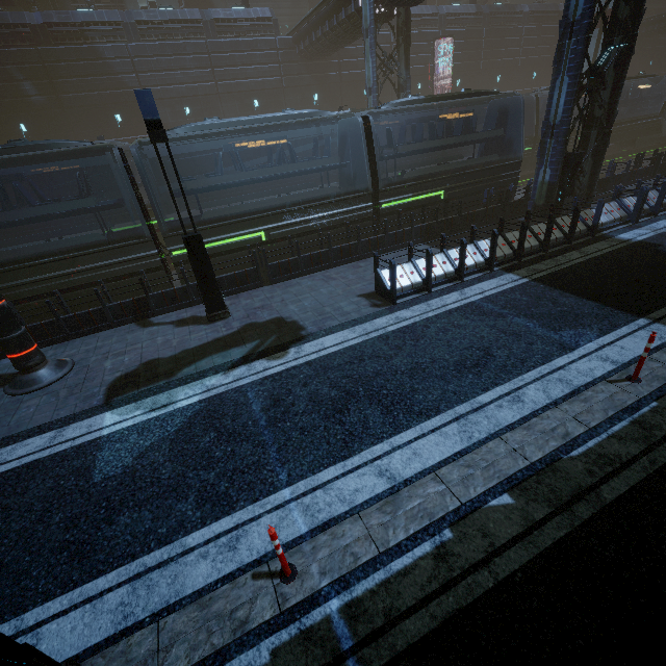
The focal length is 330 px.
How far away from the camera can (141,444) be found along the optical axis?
5.96 m

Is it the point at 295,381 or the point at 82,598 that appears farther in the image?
the point at 295,381

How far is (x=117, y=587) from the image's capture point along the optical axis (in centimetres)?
402

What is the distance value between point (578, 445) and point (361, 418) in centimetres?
327

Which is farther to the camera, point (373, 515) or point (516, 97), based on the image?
point (516, 97)

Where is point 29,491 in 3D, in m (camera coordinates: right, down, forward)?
(-4.90, 2.56, 5.38)

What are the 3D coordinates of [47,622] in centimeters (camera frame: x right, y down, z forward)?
(-325, 330, 379)

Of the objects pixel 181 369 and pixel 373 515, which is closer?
pixel 373 515

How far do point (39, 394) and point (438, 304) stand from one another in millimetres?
10001

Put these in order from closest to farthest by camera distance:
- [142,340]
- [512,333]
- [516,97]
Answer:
1. [512,333]
2. [142,340]
3. [516,97]

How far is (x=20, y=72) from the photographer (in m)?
24.0

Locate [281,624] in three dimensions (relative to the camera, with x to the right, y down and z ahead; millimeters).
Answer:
(-548, 3104, 3541)

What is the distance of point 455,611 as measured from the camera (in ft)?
11.3

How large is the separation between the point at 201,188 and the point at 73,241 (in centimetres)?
424

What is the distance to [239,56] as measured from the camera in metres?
28.8

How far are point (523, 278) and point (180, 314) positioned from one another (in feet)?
34.5

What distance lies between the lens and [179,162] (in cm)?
3025

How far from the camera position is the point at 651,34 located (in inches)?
1768

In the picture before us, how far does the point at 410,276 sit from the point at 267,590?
320 inches

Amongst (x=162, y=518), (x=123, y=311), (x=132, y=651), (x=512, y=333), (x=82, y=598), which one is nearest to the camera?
(x=132, y=651)

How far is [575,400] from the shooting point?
562 cm

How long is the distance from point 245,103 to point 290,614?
1456 inches

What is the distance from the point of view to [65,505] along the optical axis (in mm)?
5082
